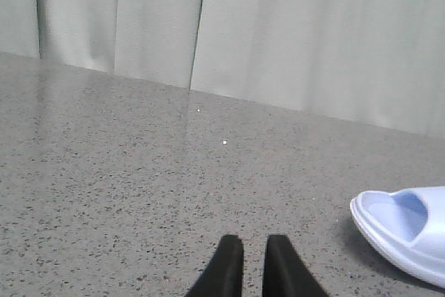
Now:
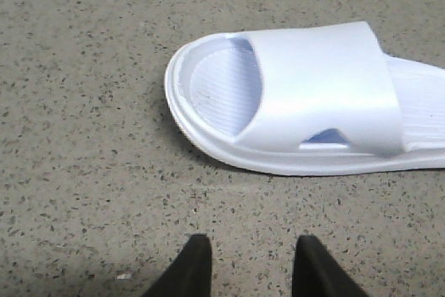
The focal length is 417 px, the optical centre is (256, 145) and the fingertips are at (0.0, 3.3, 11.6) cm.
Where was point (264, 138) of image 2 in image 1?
[436, 243]
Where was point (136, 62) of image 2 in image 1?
[322, 212]
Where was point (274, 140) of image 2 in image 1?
out of view
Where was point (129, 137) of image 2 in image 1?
[323, 250]
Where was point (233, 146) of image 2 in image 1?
[410, 250]
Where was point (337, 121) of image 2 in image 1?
out of view
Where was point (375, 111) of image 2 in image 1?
out of view
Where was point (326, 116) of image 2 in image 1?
out of view
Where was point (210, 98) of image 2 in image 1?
[385, 222]
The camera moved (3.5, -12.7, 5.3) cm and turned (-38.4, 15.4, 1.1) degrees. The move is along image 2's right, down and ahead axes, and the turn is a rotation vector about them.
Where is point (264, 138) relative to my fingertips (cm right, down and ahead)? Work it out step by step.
Same point in image 1: (436, 243)
Lens distortion: small
Corrected for the turn = (436, 243) rotated by (38.4, -15.4, -1.1) degrees = (318, -52)
Disparity in y = -52 - 138 = -190 px
Pixels from centre = -52 - 145 = -197 px
Depth = (focal length * move down - pixels from centre * move ahead) / disparity = (417 * (-12.7) - (-197) * 5.3) / (-190) = (-5295.9 - (-1044.1)) / (-190) = -4251.8 / (-190) = 22.4 cm
Right of the camera = (x - centre x) * depth / focal length = (264 - 256) * 22.4 / 417 = 0.4 cm
Down from the camera = (y - centre y) * depth / focal length = (138 - 145) * 22.4 / 417 = -0.4 cm
From the fingertips = (right, down, depth) - fingertips = (0.4, -0.4, 22.4) - (0.0, 3.3, 11.6) = (0.4, -3.7, 10.8) cm
Between the fingers? no
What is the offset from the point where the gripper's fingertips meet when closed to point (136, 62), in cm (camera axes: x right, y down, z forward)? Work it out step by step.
Same point in image 1: (322, 212)
Lens distortion: small
Corrected for the turn = (322, 212) rotated by (38.4, -15.4, -1.1) degrees = (204, -91)
Disparity in y = -91 - 62 = -153 px
Pixels from centre = -91 - 145 = -236 px
Depth = (focal length * move down - pixels from centre * move ahead) / disparity = (417 * (-12.7) - (-236) * 5.3) / (-153) = (-5295.9 - (-1250.8)) / (-153) = -4045.1 / (-153) = 26.4 cm
Right of the camera = (x - centre x) * depth / focal length = (136 - 256) * 26.4 / 417 = -7.6 cm
Down from the camera = (y - centre y) * depth / focal length = (62 - 145) * 26.4 / 417 = -5.3 cm
From the fingertips = (right, down, depth) - fingertips = (-7.6, -5.3, 26.4) - (0.0, 3.3, 11.6) = (-7.6, -8.6, 14.8) cm
Between the fingers? no
